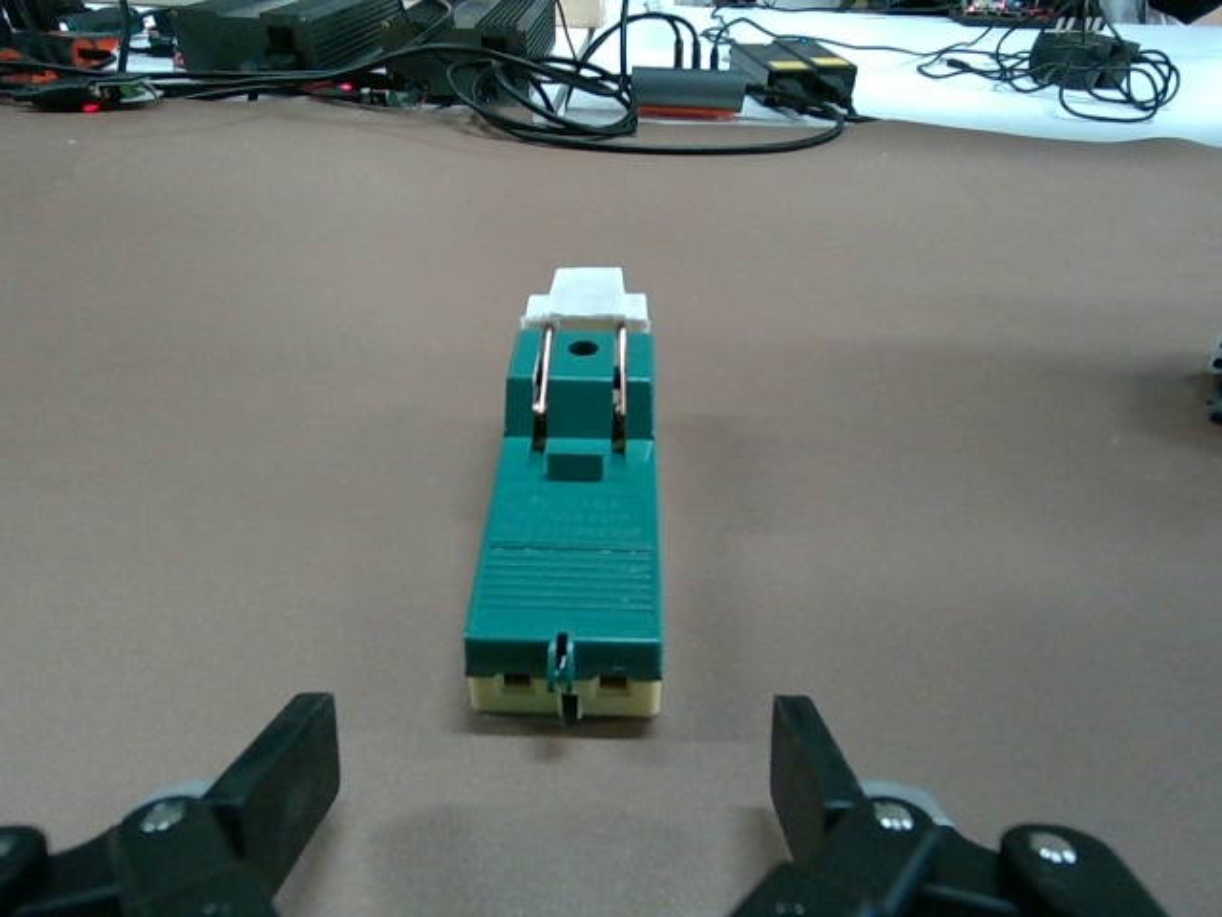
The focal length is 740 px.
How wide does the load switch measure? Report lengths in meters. 0.043 metres or so.
